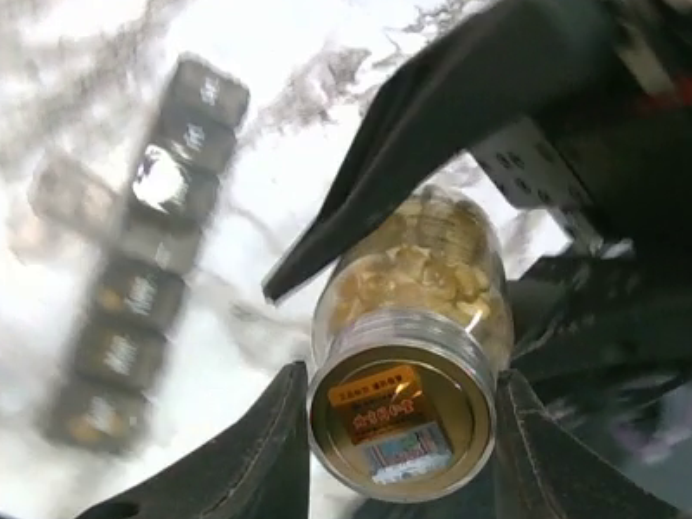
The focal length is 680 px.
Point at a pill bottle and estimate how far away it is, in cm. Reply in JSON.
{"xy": [412, 336], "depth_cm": 13.3}
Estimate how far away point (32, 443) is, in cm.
28.9
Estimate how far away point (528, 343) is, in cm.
18.8
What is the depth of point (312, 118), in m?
0.416
